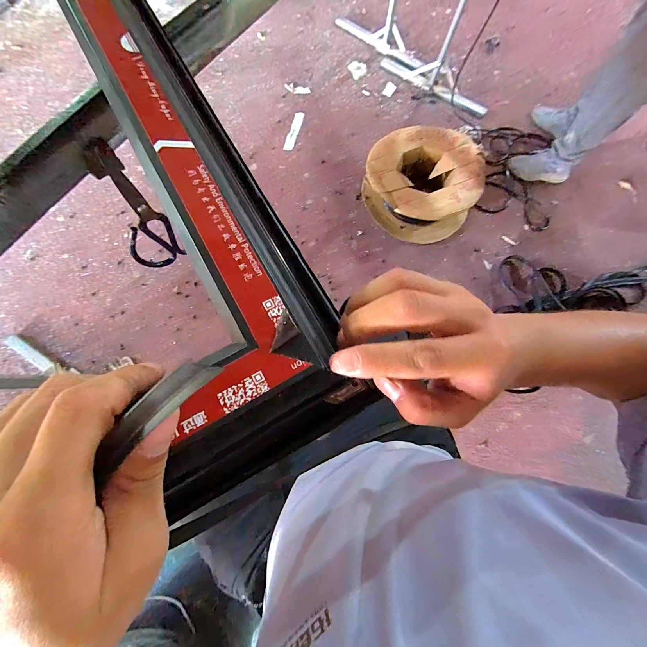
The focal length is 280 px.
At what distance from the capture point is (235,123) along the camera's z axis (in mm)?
1412

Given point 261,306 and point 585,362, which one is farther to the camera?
point 585,362

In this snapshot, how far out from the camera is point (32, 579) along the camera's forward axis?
0.299ft

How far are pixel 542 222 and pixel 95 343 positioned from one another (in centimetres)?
198.4

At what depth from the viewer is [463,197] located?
1151 millimetres

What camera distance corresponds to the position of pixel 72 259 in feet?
3.957

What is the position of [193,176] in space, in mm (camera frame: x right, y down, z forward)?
(-81, -91, 176)

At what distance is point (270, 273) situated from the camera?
0.537 ft

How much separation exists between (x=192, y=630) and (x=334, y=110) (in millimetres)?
2008

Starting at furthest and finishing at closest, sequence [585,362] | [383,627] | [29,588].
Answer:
[585,362] > [383,627] > [29,588]

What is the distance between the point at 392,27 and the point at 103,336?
2144 millimetres

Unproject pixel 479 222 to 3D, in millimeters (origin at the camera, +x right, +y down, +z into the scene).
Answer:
(716, -461, 1296)

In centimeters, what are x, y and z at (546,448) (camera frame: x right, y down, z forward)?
(85.3, 47.9, 108.4)

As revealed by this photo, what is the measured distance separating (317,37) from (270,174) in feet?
3.098

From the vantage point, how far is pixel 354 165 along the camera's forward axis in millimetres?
1357

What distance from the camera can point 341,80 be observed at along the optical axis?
4.967 ft

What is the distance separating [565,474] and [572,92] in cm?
194.7

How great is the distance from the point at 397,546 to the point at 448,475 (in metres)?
0.092

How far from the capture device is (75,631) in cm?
9.8

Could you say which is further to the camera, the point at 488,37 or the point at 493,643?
the point at 488,37

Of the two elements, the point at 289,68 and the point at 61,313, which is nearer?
the point at 61,313

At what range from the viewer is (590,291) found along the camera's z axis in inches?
49.37

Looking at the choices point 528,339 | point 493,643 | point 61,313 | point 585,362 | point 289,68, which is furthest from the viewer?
point 289,68
